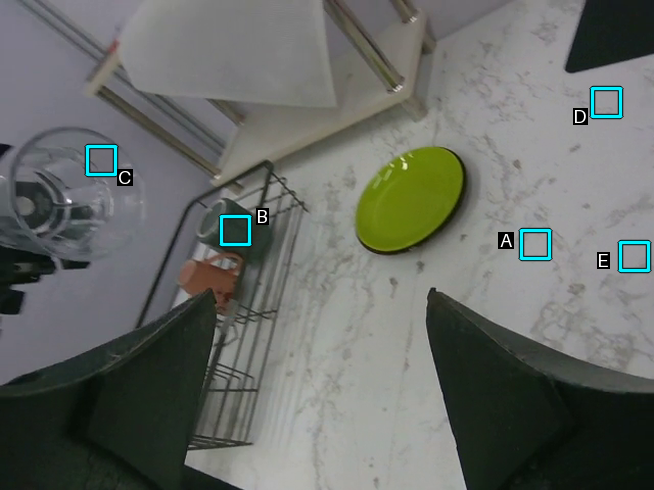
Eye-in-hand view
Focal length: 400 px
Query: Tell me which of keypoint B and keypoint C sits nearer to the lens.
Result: keypoint C
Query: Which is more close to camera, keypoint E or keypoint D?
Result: keypoint E
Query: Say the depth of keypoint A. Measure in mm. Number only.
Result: 377
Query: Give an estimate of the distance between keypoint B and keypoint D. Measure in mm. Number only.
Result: 500
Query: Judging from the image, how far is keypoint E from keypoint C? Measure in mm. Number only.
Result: 404
